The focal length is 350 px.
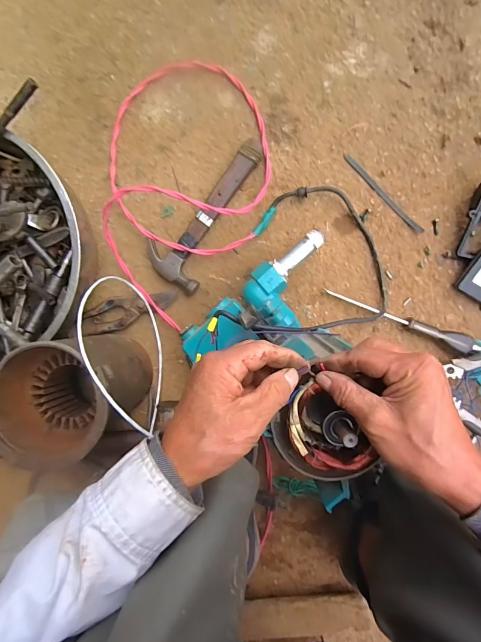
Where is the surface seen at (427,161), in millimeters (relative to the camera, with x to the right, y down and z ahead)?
(284, -242, 533)

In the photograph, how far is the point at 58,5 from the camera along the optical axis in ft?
1.833

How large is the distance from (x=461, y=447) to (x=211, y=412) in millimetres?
175

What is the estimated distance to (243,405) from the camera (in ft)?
0.855

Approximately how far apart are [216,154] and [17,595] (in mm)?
553

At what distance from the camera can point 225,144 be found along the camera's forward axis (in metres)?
0.549

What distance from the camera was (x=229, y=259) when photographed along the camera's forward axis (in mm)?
554

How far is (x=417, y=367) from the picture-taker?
25.3 centimetres

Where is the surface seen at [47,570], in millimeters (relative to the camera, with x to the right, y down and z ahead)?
(-128, 165, 233)

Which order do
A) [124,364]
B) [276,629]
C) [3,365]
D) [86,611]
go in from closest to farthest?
1. [86,611]
2. [3,365]
3. [124,364]
4. [276,629]

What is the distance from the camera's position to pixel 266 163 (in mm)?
537

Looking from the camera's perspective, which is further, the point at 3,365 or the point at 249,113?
the point at 249,113

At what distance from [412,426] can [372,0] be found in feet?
2.078

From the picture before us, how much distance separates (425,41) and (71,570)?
2.503ft

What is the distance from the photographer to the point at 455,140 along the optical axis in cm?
53.4

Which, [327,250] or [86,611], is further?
[327,250]

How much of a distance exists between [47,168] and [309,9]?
0.465 metres

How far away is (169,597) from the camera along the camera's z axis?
0.207 metres

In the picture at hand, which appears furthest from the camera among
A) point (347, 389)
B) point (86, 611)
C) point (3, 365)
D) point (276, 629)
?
point (276, 629)

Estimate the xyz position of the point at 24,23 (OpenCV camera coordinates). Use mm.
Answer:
(-345, -476, 562)

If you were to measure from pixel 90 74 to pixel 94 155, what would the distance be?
0.416 ft

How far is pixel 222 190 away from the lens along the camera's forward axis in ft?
1.739
